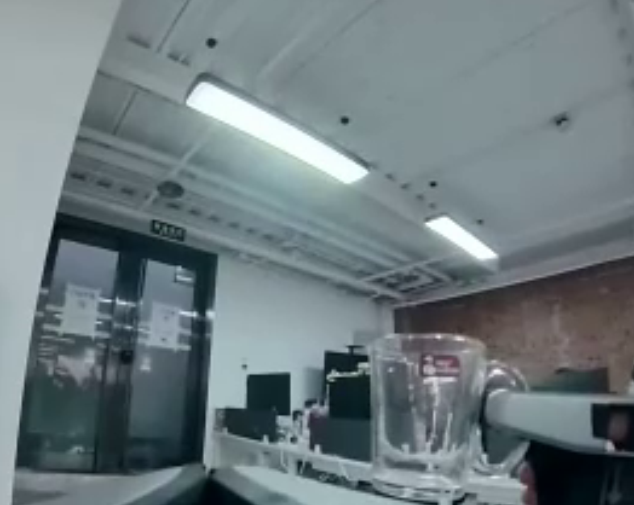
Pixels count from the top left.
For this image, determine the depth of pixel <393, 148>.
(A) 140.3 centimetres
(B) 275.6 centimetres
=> (B) 275.6 centimetres
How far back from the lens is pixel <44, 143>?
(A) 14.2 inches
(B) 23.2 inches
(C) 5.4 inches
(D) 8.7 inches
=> (B) 23.2 inches
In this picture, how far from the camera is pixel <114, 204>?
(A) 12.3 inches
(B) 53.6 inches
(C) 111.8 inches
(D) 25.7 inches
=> (C) 111.8 inches
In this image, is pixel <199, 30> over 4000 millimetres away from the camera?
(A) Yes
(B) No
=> (B) No
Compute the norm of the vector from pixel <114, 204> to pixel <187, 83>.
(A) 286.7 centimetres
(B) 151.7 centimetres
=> (B) 151.7 centimetres
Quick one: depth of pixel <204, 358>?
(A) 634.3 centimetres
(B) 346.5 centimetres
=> (B) 346.5 centimetres
